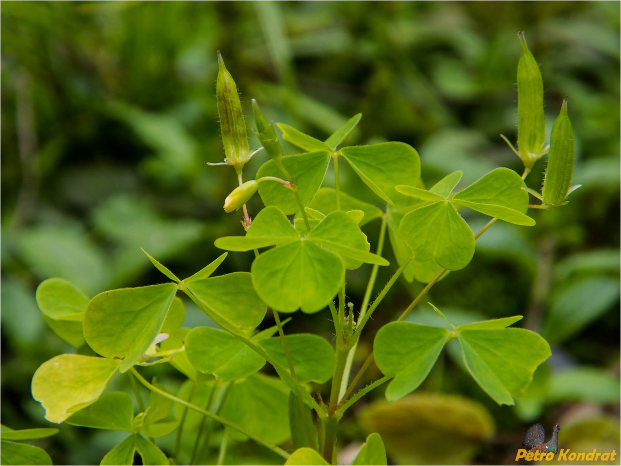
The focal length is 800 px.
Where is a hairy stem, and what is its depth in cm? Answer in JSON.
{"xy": [403, 313], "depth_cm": 9.7}
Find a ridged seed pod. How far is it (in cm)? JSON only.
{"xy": [529, 108], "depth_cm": 9.7}
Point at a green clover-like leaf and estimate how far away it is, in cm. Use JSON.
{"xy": [127, 321], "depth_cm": 9.2}
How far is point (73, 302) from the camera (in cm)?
10.8
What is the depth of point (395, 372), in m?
0.09
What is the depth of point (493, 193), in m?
0.10
